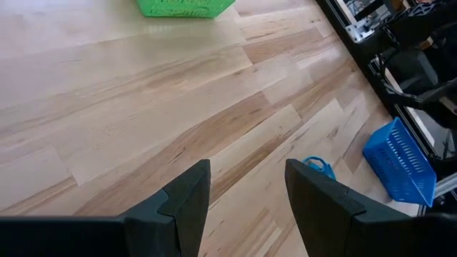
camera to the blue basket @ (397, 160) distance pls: 0.429 meters
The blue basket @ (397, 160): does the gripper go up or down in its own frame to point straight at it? Down
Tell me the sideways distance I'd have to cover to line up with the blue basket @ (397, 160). Right 0.302 meters
